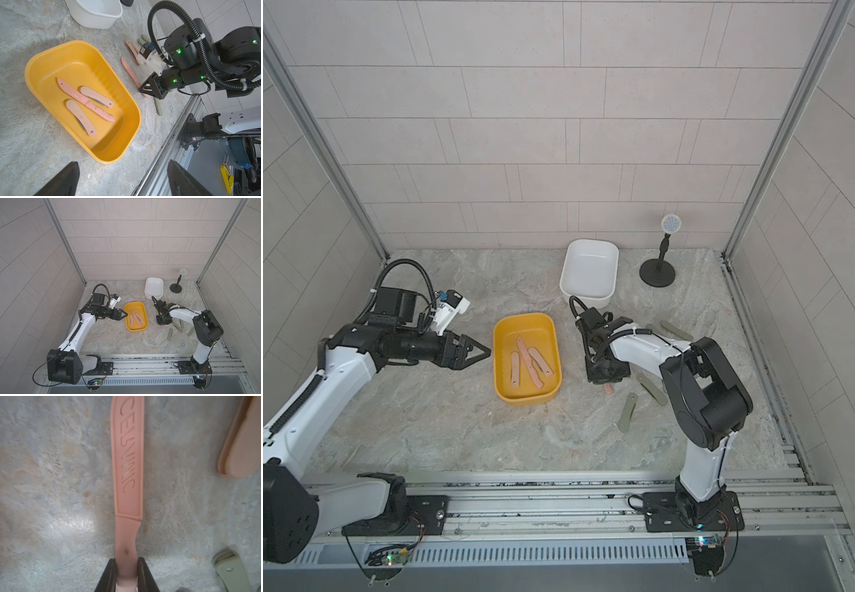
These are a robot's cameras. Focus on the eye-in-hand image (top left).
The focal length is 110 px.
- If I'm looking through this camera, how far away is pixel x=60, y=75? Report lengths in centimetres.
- 25.0 cm
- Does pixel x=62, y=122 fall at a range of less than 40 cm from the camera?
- yes
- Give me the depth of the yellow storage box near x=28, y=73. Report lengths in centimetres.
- 16.7 cm
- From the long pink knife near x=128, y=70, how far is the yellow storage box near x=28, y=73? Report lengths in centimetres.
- 28.2 cm
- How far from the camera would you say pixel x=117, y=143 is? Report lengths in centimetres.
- 26.7 cm
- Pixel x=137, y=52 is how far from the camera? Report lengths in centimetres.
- 45.3 cm
